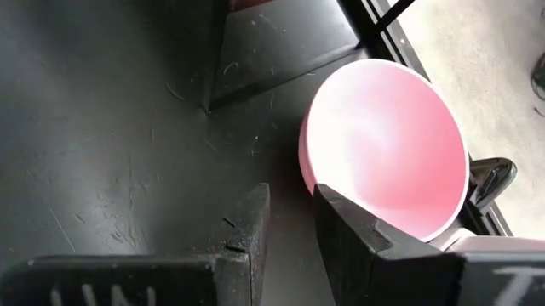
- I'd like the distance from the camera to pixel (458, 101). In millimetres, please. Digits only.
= 1524
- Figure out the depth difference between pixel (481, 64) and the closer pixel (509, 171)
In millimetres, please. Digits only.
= 1376
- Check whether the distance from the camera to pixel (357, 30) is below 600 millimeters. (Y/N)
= Y
